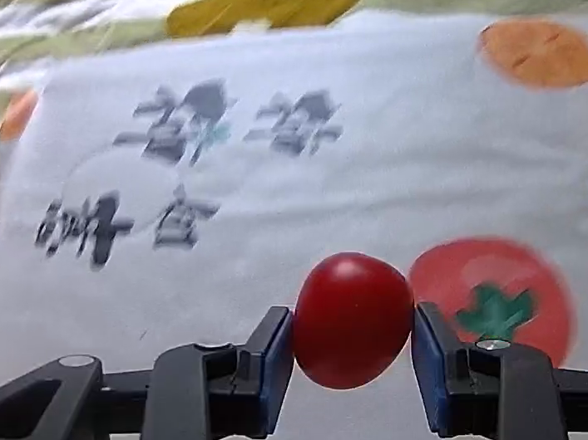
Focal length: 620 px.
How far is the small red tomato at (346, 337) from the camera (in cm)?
14.8
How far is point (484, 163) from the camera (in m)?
0.33
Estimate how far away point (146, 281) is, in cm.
28.1
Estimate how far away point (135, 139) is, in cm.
34.9
